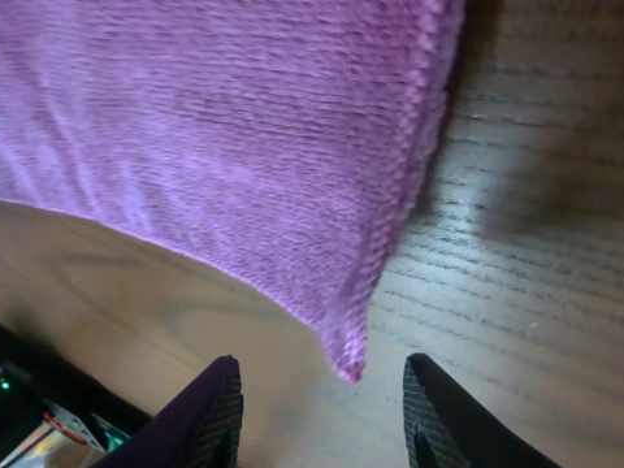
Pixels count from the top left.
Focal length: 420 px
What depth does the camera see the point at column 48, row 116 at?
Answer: approximately 0.152 m
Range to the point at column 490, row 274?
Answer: approximately 0.105 m
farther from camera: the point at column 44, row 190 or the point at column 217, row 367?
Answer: the point at column 44, row 190
